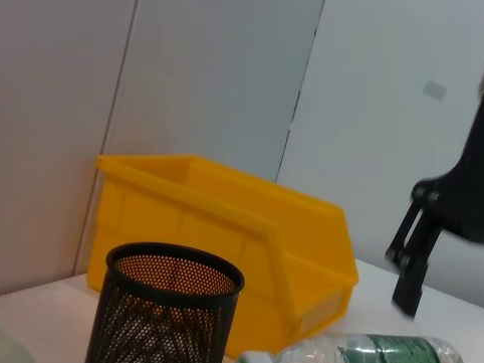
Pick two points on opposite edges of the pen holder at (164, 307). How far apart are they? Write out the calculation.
True span ≈ 7.4 cm
Edge pixels: (99, 304), (229, 331)
Span in pixels = √((229 − 99)² + (331 − 304)²) = 133 px
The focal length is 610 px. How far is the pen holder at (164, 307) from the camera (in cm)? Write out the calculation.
Depth = focal length × true span / span in pixels = 610 × 7.4 / 133 = 33.9 cm
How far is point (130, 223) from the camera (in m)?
0.521
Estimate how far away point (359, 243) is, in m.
0.902
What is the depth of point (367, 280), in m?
0.791
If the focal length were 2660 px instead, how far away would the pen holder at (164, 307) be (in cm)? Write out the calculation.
Depth = focal length × true span / span in pixels = 2660 × 7.4 / 133 = 148.0 cm
